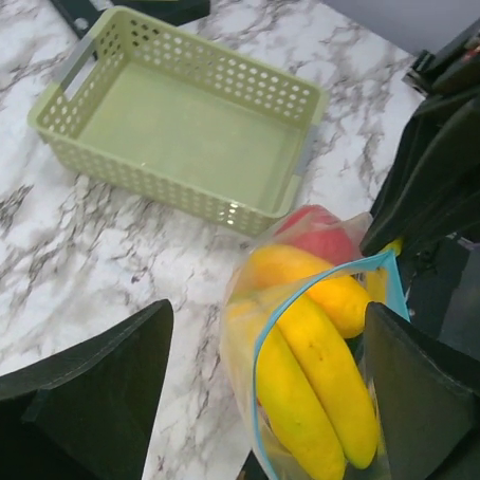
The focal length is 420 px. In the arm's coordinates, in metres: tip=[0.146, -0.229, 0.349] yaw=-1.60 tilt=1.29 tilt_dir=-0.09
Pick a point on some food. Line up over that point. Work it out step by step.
Food: pixel (319, 349)
Where the gripper would land: (213, 396)
Error right in the image ≈ 0.060 m
Error up in the image ≈ 0.014 m
Image right, in the arm's axes = (cos(yaw), sin(yaw)) = (cos(-1.60), sin(-1.60)) = (-0.029, -1.000)
Image up, in the arm's axes = (-sin(yaw), cos(yaw)) = (1.000, -0.029)
Move = error right × image right + error up × image up = 0.060 × (-0.029, -1.000) + 0.014 × (1.000, -0.029) = (0.012, -0.060) m
Goal = tip + move = (0.146, -0.229) + (0.012, -0.060) = (0.158, -0.289) m
Distance to move = √(0.012² + (-0.060)²) = 0.061 m
Lined up before the move (within 0.02 m)? 0.061 ≥ 0.02, so no
